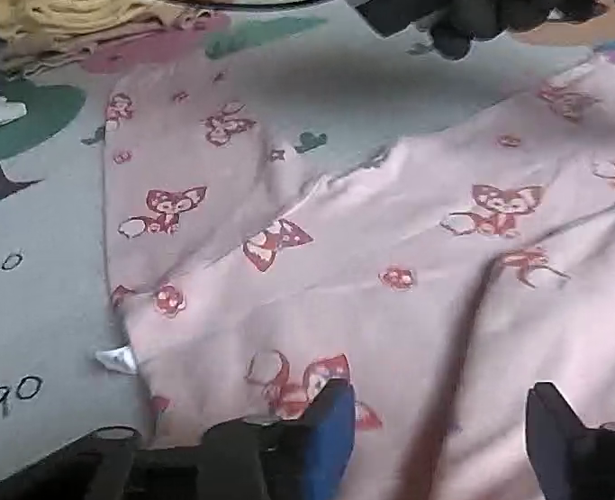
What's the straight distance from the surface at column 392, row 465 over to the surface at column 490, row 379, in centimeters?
approx 4.4 cm
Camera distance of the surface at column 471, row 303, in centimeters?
26.3 cm or so.
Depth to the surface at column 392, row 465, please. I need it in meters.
The camera is 0.209 m from the surface at column 392, row 465.
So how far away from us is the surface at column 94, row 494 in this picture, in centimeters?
It's about 7.6 cm away.
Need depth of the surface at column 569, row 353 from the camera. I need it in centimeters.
The camera is 22.0 cm from the surface at column 569, row 353.
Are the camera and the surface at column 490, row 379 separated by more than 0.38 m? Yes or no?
No
